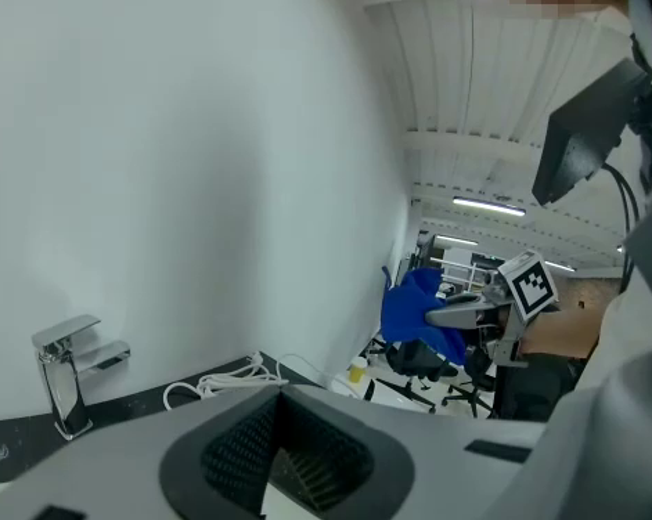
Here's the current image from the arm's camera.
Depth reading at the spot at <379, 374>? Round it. ~11 feet
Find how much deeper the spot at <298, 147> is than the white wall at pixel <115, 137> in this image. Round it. ~2 feet
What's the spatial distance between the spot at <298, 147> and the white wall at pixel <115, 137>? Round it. ~2 feet
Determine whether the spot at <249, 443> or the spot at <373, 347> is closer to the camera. The spot at <249, 443>
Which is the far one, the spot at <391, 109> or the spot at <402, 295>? The spot at <391, 109>
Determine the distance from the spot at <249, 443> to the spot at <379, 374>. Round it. ~12 feet
